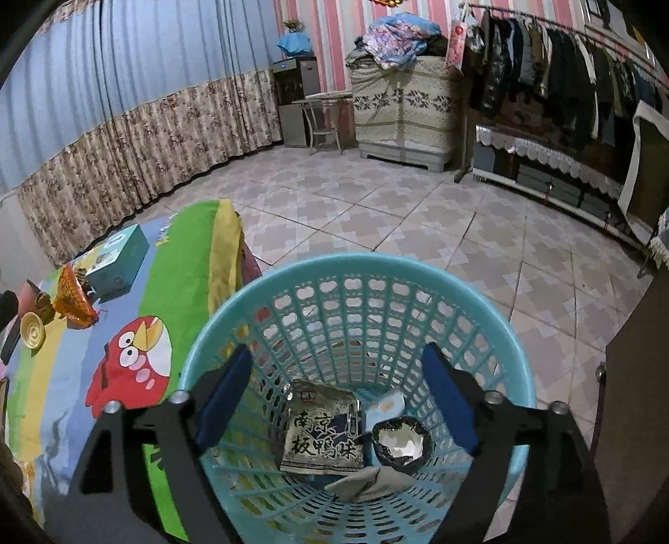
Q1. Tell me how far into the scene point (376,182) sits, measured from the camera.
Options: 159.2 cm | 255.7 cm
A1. 159.2 cm

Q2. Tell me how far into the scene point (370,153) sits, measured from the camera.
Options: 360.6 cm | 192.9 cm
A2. 192.9 cm

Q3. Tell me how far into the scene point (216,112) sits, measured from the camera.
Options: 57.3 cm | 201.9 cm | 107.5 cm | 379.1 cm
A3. 201.9 cm

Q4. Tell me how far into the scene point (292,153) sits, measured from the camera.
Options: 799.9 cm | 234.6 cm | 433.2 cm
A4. 234.6 cm

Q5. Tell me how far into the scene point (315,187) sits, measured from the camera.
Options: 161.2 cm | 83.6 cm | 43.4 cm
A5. 161.2 cm

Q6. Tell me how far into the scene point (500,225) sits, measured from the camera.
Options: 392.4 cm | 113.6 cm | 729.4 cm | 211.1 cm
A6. 113.6 cm

